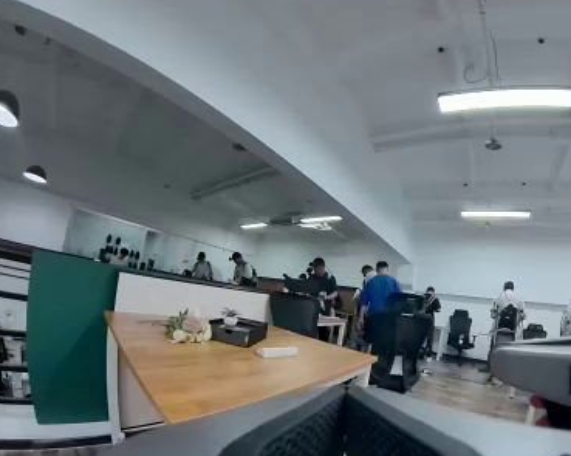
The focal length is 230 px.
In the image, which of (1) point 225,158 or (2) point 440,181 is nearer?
(2) point 440,181

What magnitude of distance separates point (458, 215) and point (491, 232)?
83.1cm

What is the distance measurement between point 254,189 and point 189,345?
5.213 meters

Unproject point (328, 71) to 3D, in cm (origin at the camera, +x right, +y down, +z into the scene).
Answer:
(42.7, -187.7, 260.0)

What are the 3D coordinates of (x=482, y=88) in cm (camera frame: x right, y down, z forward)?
(152.4, -127.5, 144.0)

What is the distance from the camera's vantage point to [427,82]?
224.9 cm

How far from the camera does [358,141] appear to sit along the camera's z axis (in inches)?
124.05

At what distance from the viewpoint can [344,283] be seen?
5.548 meters

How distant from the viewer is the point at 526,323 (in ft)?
9.280

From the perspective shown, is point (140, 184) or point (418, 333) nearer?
point (418, 333)

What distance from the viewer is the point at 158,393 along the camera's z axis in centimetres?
42.5

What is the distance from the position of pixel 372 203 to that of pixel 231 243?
4661 mm

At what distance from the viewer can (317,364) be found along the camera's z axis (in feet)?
2.677

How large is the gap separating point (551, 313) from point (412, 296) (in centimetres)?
448.4

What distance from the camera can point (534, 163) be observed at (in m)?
2.356

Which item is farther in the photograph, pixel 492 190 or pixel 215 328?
pixel 492 190

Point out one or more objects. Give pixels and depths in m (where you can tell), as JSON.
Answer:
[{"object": "dark box", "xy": [242, 331], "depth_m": 0.944}, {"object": "glasses case", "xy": [274, 350]}]

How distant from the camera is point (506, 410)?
4.234 ft
